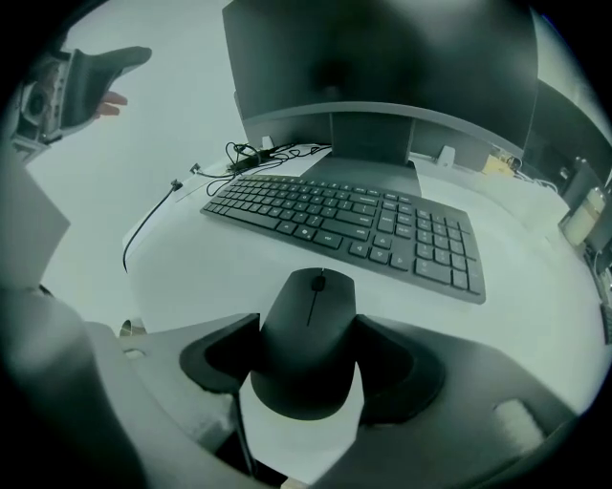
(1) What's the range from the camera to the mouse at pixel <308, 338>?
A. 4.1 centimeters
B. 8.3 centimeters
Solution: B
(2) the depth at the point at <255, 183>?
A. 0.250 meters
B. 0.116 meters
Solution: A
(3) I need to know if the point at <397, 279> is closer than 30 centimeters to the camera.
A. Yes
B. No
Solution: A
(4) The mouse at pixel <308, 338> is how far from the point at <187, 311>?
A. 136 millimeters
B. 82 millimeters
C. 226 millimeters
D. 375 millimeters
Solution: A
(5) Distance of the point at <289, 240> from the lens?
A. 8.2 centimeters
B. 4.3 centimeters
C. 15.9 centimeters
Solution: C
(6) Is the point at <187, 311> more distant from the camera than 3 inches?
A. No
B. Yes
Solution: B
